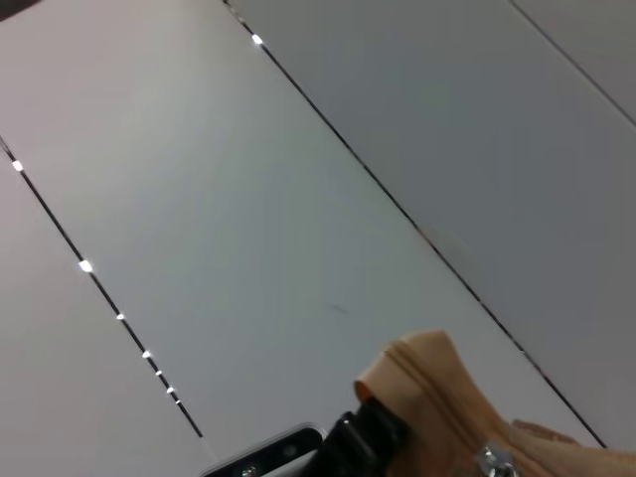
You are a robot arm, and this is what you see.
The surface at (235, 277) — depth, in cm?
84.7 centimeters.
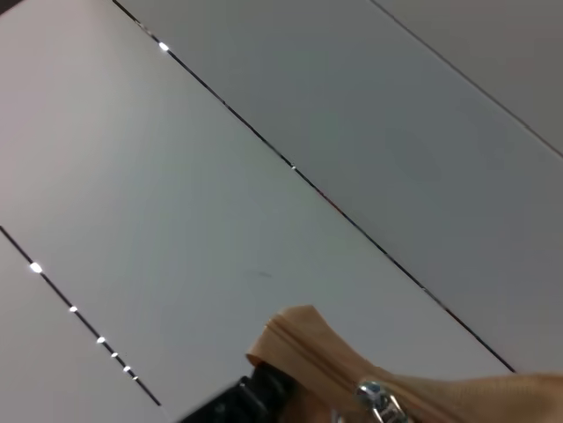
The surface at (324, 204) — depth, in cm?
91.0 centimeters.
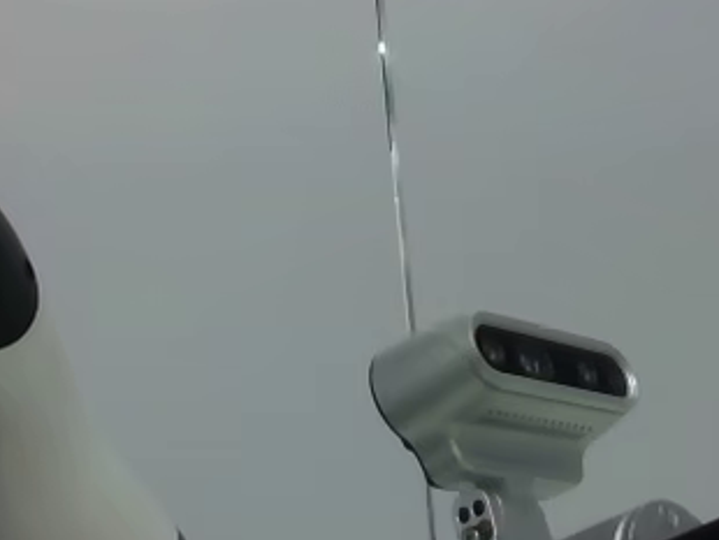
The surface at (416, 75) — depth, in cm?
86.0 centimeters.
